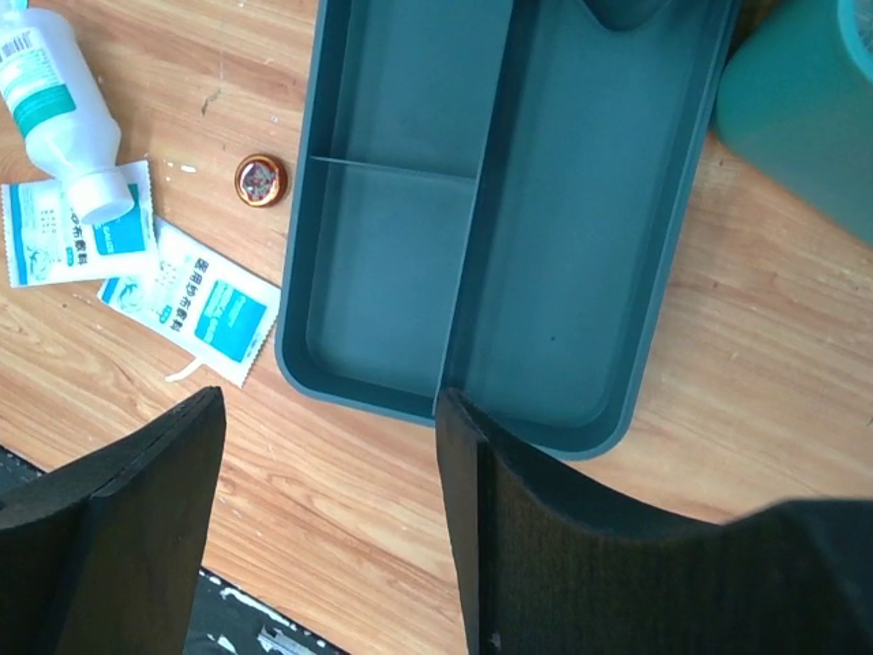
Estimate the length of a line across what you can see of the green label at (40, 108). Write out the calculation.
Actual span ≈ 2.8 cm
Edges: (16, 122), (69, 93)
Apparent span = √((69 - 16)² + (122 - 93)²) = 60 px
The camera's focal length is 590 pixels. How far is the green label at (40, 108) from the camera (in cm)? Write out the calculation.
Distance from the camera = focal length · actual span / apparent span = 590 · 2.8 / 60 = 27.5 cm
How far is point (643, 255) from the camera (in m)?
0.247
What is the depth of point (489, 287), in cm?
26.8
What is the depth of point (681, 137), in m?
0.230
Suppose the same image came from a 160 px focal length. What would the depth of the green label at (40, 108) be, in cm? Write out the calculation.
Distance from the camera = focal length · actual span / apparent span = 160 · 2.8 / 60 = 7.5 cm
